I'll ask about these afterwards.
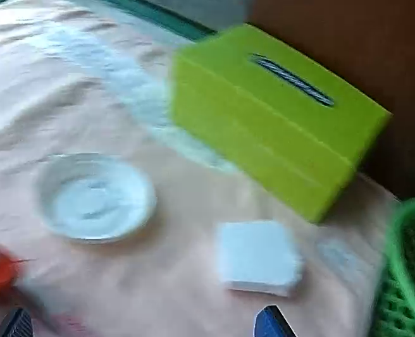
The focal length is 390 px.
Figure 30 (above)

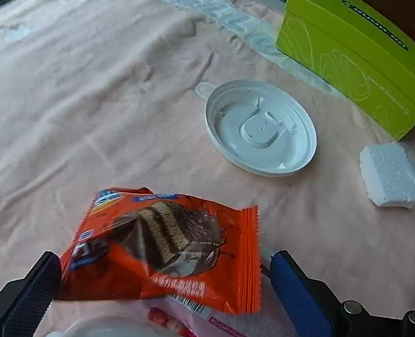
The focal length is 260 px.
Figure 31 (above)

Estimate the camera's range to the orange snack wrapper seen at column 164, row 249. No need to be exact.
4 inches
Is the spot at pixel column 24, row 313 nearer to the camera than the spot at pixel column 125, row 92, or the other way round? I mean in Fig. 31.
the spot at pixel column 24, row 313
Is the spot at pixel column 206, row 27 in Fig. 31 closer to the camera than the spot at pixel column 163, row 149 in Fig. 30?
yep
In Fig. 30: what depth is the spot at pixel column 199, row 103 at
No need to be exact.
16 inches
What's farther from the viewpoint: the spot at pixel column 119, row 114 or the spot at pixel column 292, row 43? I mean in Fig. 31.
the spot at pixel column 292, row 43
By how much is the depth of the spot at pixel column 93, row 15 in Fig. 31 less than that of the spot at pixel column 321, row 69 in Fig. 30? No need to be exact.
6 inches
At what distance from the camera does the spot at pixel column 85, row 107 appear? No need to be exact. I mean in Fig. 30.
16 inches
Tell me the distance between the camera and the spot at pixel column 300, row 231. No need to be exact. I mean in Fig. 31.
7 inches
